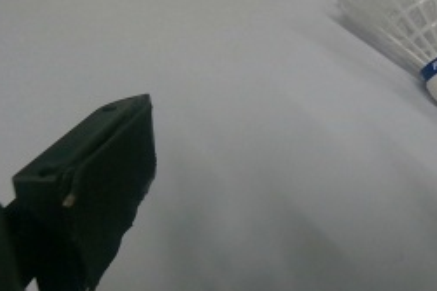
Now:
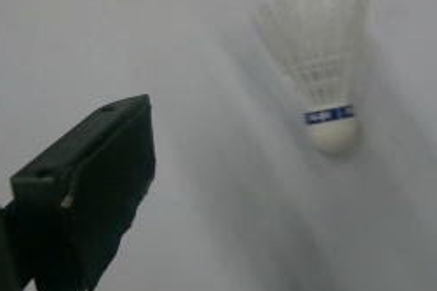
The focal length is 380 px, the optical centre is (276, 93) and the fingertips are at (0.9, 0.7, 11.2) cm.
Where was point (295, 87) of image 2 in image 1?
[401, 46]
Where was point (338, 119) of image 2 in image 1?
out of view
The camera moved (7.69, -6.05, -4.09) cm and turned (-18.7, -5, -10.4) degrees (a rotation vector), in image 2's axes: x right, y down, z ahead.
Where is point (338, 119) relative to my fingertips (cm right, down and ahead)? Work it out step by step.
In image 1: out of view, so can't triangulate
Depth by eye ≈ 18.4 cm
Right of the camera = (x − centre x) × depth ÷ focal length = (338 − 276) × 18.4 ÷ 380 = 3.0 cm
Down from the camera = (y − centre y) × depth ÷ focal length = (119 − 93) × 18.4 ÷ 380 = 1.3 cm
From the fingertips = (right, down, depth) − fingertips = (3.0, 1.3, 18.4) − (0.9, 0.7, 11.2) = (2.1, 0.6, 7.2) cm
Would closing now pinch that exact spot? no
